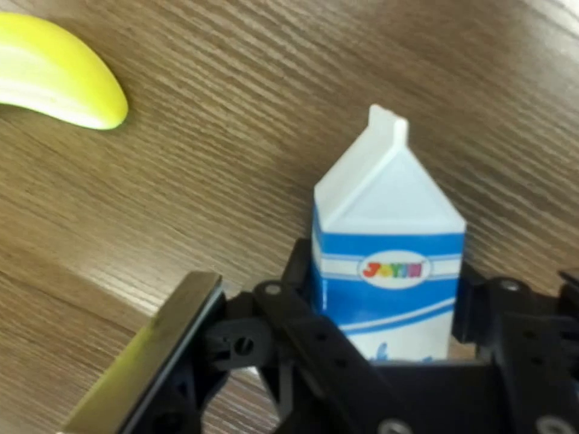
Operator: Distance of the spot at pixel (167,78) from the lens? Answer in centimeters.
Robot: 15.6
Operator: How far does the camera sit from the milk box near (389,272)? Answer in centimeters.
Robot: 13.0
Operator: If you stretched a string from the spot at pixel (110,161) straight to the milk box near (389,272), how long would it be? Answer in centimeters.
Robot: 11.1
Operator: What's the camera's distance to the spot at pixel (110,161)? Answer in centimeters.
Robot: 16.8
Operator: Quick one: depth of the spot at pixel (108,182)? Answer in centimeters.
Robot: 17.1
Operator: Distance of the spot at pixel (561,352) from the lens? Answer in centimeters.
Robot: 9.2
